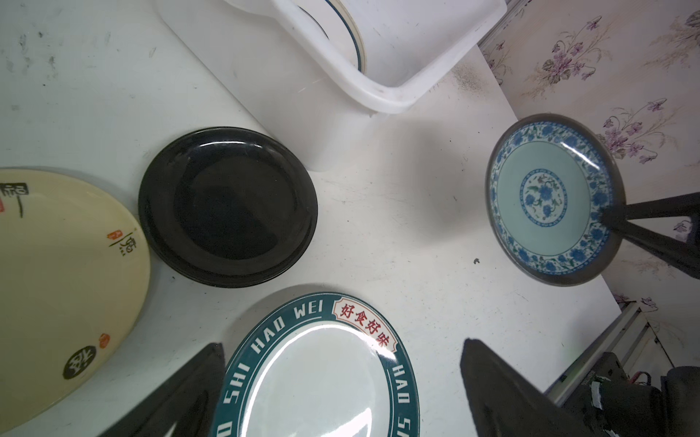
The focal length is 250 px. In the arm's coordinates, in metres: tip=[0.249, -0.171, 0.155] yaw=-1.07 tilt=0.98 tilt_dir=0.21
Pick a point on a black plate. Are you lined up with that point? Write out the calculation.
Black plate: pixel (227, 206)
Spot straight below the gripper: (277, 350)
Gap right in the picture ≈ -0.061 m
Gap up in the picture ≈ 0.116 m
Picture right, in the arm's axes = (cos(yaw), sin(yaw)) = (cos(-1.07), sin(-1.07)) = (0.480, -0.877)
Picture up, in the arm's axes = (-sin(yaw), cos(yaw)) = (0.877, 0.480)
Move = gap right × picture right + gap up × picture up = -0.061 × (0.480, -0.877) + 0.116 × (0.877, 0.480) = (0.072, 0.109) m
Goal = tip + move = (0.249, -0.171) + (0.072, 0.109) = (0.321, -0.062) m
Distance to move = √(0.072² + 0.109²) = 0.131 m
Lined up (within 0.02 m)? 0.131 ≥ 0.02, so no
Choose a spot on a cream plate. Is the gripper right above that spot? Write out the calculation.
Cream plate: pixel (64, 272)
Spot straight below the gripper: (277, 350)
Gap right in the picture ≈ -0.153 m
Gap up in the picture ≈ 0.049 m
Picture right, in the arm's axes = (cos(yaw), sin(yaw)) = (cos(-1.07), sin(-1.07)) = (0.480, -0.877)
Picture up, in the arm's axes = (-sin(yaw), cos(yaw)) = (0.877, 0.480)
Move = gap right × picture right + gap up × picture up = -0.153 × (0.480, -0.877) + 0.049 × (0.877, 0.480) = (-0.030, 0.158) m
Goal = tip + move = (0.249, -0.171) + (-0.030, 0.158) = (0.219, -0.013) m
Distance to move = √((-0.030)² + 0.158²) = 0.161 m
Lined up (within 0.02 m)? 0.161 ≥ 0.02, so no
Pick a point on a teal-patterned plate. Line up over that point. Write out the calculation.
Teal-patterned plate: pixel (551, 197)
Spot straight below the gripper: (277, 350)
Gap right in the picture ≈ 0.231 m
Gap up in the picture ≈ 0.126 m
Picture right, in the arm's axes = (cos(yaw), sin(yaw)) = (cos(-1.07), sin(-1.07)) = (0.480, -0.877)
Picture up, in the arm's axes = (-sin(yaw), cos(yaw)) = (0.877, 0.480)
Move = gap right × picture right + gap up × picture up = 0.231 × (0.480, -0.877) + 0.126 × (0.877, 0.480) = (0.221, -0.142) m
Goal = tip + move = (0.249, -0.171) + (0.221, -0.142) = (0.470, -0.313) m
Distance to move = √(0.221² + (-0.142)²) = 0.263 m
Already lined up (within 0.02 m)? 0.263 ≥ 0.02, so no
